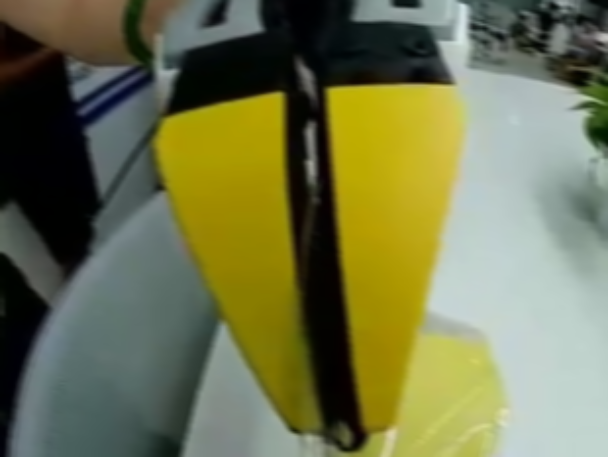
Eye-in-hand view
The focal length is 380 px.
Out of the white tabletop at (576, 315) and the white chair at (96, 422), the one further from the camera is the white tabletop.
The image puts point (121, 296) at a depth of 40 centimeters.
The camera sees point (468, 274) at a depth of 50 centimeters.
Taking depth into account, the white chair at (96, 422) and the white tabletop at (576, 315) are 63 centimeters apart.
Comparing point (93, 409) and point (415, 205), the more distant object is point (93, 409).
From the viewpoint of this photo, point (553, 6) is 405 centimeters away.
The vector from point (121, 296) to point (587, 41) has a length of 632 centimeters.
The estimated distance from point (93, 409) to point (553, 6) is 644 centimeters.
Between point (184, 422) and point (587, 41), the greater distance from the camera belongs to point (587, 41).
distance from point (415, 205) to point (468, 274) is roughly 51 centimeters
